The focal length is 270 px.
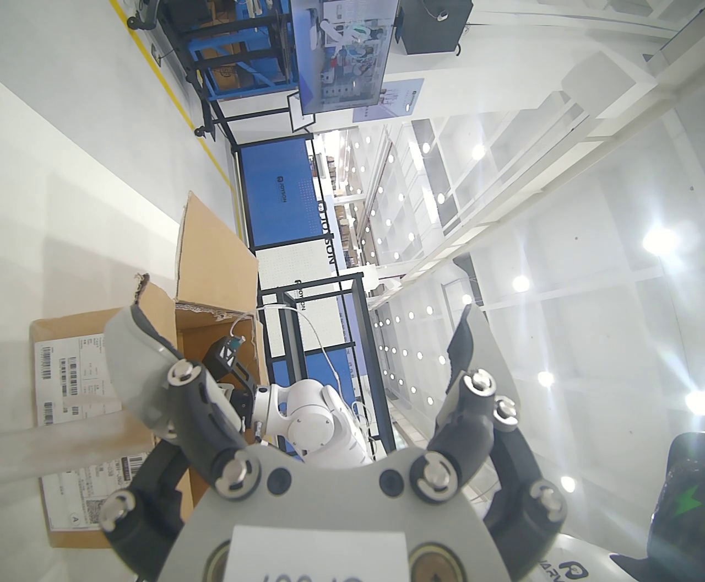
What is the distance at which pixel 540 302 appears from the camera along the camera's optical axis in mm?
4121

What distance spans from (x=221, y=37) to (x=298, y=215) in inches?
74.35

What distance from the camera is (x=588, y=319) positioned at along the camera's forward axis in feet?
12.59

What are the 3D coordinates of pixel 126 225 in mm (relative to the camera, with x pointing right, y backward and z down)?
(-353, -426, -119)

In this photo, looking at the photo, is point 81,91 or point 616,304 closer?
point 81,91

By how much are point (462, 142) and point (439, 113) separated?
0.90 meters

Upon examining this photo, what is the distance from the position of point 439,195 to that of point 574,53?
2.58m

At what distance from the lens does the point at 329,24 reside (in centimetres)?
184.6

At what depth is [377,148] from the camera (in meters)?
4.61

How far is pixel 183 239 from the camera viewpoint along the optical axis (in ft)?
0.90

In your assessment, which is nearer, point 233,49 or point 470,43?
point 233,49

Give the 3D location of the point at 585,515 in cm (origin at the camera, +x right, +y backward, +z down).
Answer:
(411.6, -385.4, 362.3)

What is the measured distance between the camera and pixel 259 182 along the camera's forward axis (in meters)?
3.58

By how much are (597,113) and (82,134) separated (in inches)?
219.11

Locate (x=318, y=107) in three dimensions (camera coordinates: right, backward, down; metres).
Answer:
(-0.189, -2.598, -1.904)

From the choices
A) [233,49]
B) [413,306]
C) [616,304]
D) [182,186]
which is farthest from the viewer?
[413,306]

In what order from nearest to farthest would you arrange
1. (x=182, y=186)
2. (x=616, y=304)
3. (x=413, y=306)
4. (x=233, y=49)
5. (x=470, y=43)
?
(x=182, y=186), (x=233, y=49), (x=470, y=43), (x=616, y=304), (x=413, y=306)

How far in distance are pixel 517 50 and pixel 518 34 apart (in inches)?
8.43

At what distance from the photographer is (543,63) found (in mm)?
3234

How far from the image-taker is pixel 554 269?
13.234ft

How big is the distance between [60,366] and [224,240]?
0.767 feet

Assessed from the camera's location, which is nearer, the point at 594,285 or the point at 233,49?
the point at 233,49

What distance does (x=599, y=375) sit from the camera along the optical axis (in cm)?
380.2
